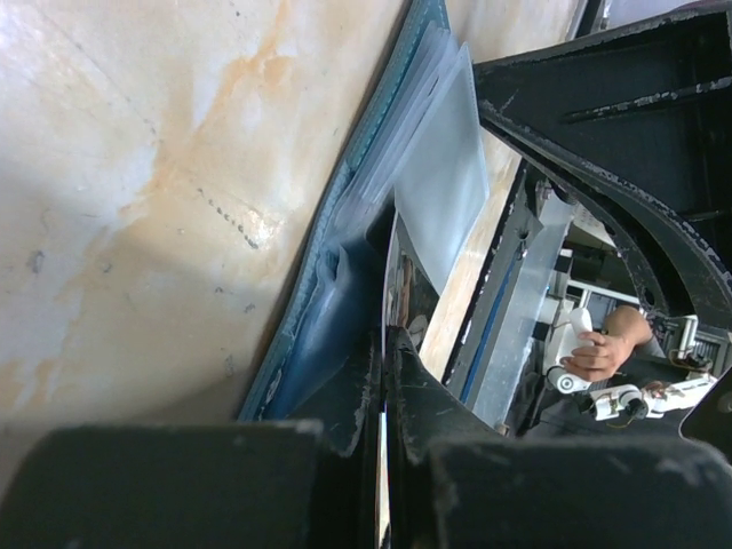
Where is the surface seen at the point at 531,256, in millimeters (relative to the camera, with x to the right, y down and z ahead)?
(169, -18, 499)

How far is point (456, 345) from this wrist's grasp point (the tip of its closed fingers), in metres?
0.189

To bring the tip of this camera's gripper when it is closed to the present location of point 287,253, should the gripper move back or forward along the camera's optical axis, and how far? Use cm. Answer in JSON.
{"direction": "back", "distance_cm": 3.6}

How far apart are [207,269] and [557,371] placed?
0.973 meters

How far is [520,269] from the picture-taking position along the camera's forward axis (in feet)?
1.446

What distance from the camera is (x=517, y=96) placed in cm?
16.0

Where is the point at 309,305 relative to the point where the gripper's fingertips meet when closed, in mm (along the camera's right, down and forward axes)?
(-19, -12, -28)

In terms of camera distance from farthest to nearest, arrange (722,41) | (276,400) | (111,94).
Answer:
(722,41), (276,400), (111,94)

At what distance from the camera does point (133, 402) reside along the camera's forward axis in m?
0.084

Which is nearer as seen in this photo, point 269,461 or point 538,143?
point 269,461

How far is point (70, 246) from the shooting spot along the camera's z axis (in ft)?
0.217

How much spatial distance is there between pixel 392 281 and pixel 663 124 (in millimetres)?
101

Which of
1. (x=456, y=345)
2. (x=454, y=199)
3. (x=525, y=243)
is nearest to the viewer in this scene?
(x=454, y=199)

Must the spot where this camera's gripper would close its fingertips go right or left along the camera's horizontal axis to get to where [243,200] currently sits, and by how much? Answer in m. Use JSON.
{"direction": "left", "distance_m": 0.029}

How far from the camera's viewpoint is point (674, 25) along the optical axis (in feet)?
0.477

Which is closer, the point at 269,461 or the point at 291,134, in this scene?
the point at 269,461

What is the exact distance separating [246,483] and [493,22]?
0.686 ft

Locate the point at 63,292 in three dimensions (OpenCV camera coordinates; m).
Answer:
(-0.041, 0.002, 0.067)

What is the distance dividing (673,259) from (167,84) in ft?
0.529

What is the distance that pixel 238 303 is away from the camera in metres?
0.102

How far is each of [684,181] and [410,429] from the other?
0.442ft

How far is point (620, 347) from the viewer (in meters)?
0.953

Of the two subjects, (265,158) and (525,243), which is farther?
(525,243)

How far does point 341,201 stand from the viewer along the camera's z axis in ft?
0.400

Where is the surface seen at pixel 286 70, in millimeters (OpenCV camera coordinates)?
(-15, -39, 94)

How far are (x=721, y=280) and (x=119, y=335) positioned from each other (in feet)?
0.529

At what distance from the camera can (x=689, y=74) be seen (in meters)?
0.151
